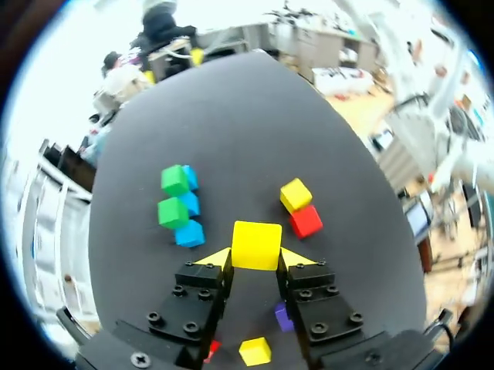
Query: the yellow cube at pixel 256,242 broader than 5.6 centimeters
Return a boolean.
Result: false
